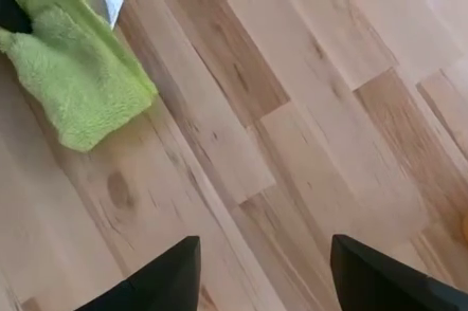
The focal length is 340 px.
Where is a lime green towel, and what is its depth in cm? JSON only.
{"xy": [81, 73], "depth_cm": 25.6}
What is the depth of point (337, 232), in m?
0.258
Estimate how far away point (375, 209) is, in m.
0.259
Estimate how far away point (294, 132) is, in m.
0.268
